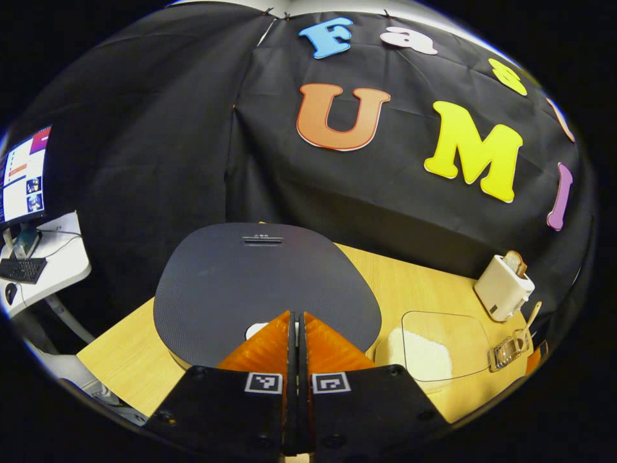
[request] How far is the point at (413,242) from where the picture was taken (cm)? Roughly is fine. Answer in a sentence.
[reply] The distance from the camera to the point at (413,242) is 60 cm.
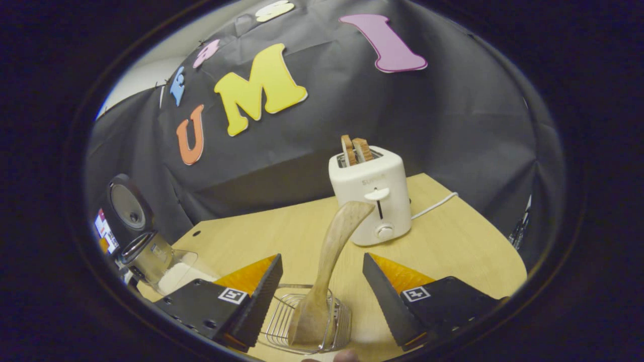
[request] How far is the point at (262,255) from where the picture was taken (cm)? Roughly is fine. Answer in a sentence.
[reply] The distance from the camera to the point at (262,255) is 37 cm.
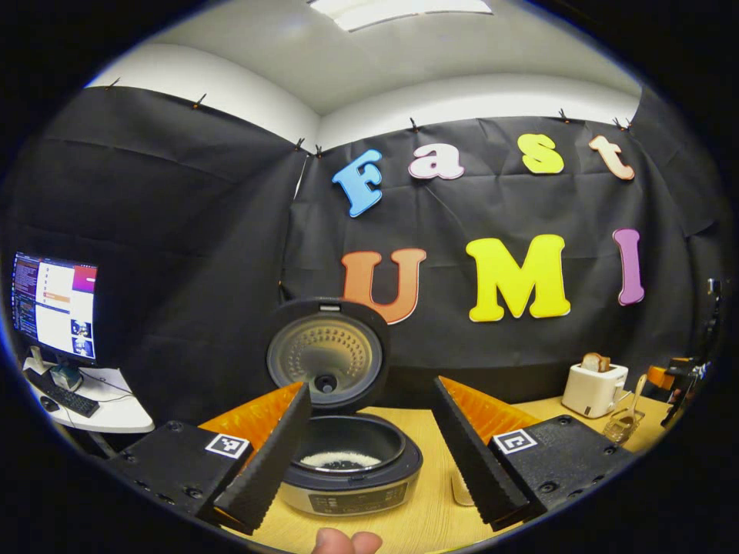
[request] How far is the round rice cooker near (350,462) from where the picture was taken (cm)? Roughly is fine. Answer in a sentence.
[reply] The distance from the camera to the round rice cooker near (350,462) is 30 cm.
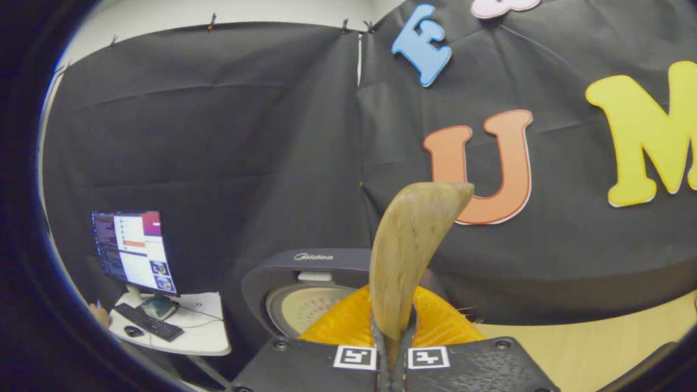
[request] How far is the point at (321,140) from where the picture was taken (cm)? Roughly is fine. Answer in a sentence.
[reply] The distance from the camera to the point at (321,140) is 98 cm.
